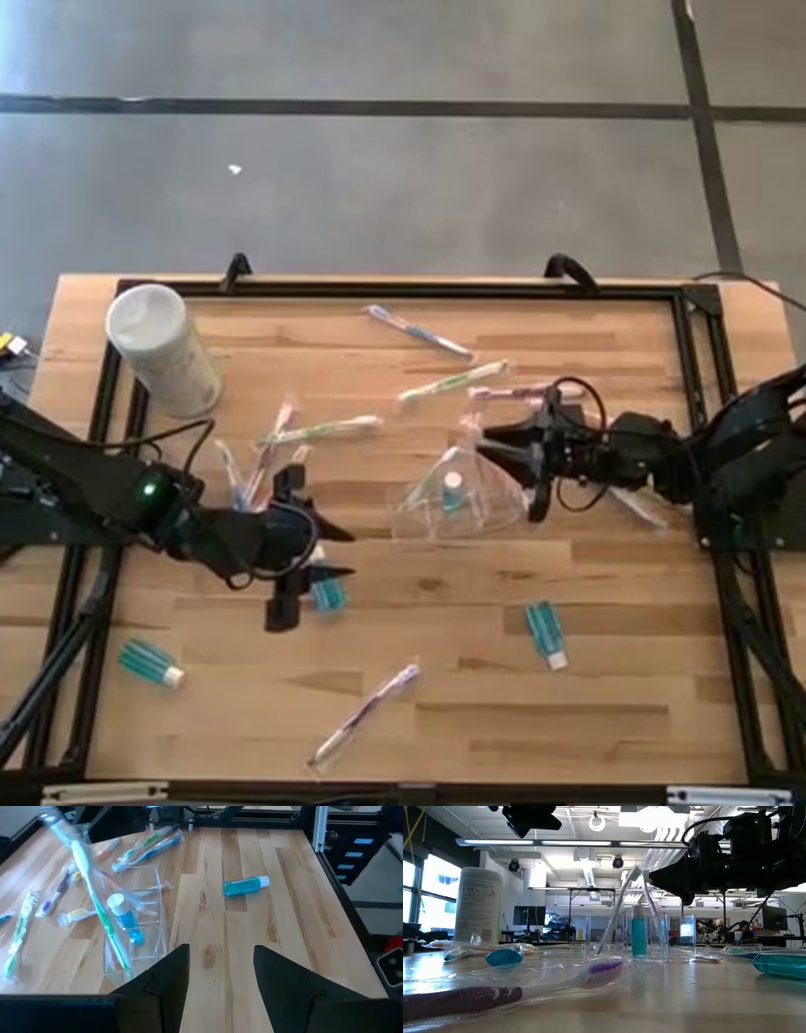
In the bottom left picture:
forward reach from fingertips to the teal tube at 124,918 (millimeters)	159
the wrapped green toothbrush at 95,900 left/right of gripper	left
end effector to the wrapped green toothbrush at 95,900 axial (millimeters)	114
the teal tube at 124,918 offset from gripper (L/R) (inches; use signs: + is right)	-4
